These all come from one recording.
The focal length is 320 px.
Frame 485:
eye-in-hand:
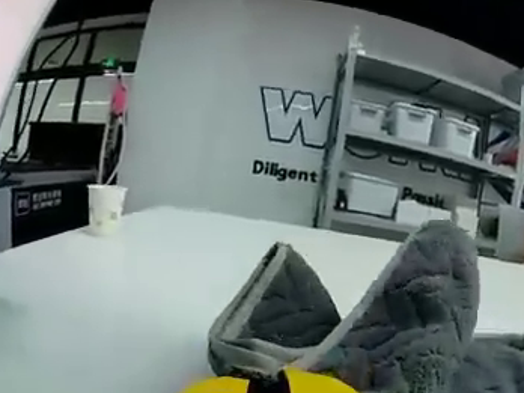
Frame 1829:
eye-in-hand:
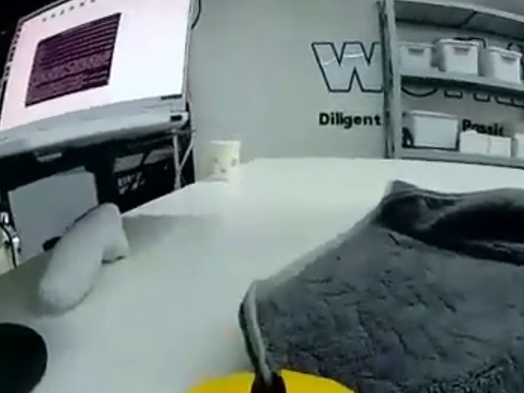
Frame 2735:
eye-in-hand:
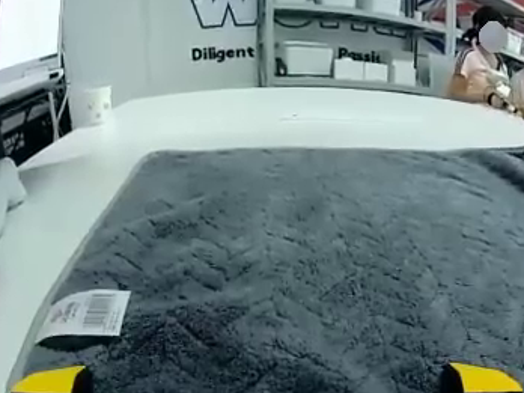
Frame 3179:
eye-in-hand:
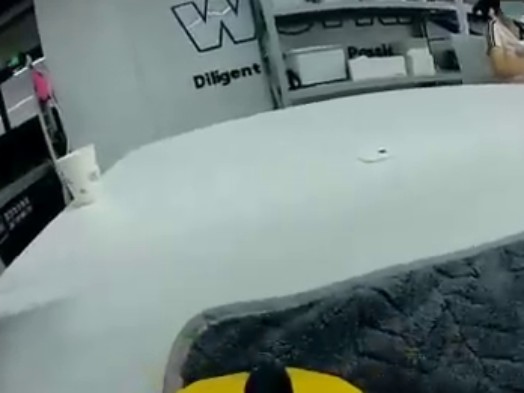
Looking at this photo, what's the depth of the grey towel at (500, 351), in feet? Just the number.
0.3
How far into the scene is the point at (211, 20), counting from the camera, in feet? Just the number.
7.5
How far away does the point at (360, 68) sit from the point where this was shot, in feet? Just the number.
6.9
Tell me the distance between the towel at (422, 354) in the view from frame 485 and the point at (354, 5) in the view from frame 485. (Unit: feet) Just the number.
10.4
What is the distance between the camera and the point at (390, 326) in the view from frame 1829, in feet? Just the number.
0.5
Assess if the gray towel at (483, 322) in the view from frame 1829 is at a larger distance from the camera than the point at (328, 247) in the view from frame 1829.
no
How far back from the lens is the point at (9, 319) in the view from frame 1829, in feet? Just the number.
0.5
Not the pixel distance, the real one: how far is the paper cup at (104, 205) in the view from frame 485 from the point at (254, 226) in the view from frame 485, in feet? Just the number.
1.4
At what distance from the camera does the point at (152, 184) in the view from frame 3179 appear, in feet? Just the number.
1.5
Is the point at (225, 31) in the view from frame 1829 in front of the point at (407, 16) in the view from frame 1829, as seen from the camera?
no
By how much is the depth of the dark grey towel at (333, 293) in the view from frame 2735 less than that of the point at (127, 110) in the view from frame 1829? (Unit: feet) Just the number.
0.7
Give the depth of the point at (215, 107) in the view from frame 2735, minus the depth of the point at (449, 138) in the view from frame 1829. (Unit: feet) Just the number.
-4.6
